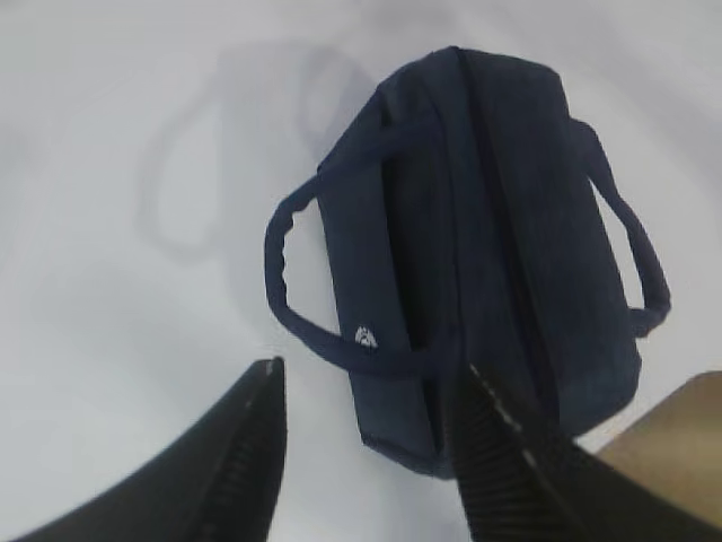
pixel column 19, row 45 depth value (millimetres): 476
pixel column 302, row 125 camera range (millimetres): 487
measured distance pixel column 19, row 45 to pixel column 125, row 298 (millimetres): 239
